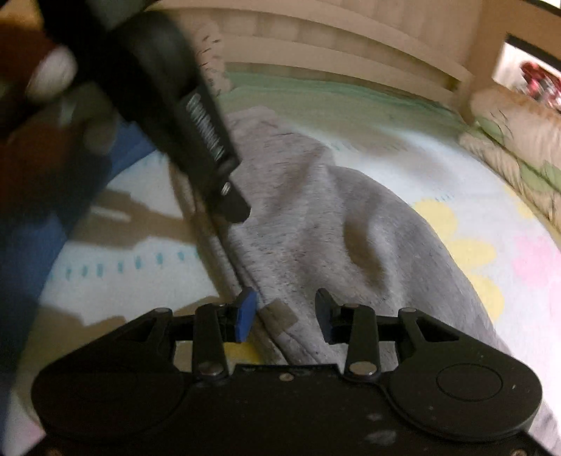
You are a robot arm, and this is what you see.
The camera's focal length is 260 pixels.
Okay, the surface at x=267, y=206 versus the surface at x=272, y=326: which one's closer to the camera?
a. the surface at x=272, y=326 b. the surface at x=267, y=206
-> a. the surface at x=272, y=326
What depth does the camera see the surface at x=211, y=229 at?
a. 18.1 in b. 27.4 in c. 11.9 in d. 7.9 in
-> d. 7.9 in
What's the depth of the surface at x=471, y=280 in this frame?
a. 14.9 in b. 8.6 in c. 5.0 in
-> b. 8.6 in
Could you check which is nearer to the camera, the surface at x=250, y=35 or the surface at x=127, y=282?
a. the surface at x=127, y=282 b. the surface at x=250, y=35
-> a. the surface at x=127, y=282
What's the camera's distance to the surface at x=110, y=187?
a. 8.7 in b. 12.5 in
-> a. 8.7 in
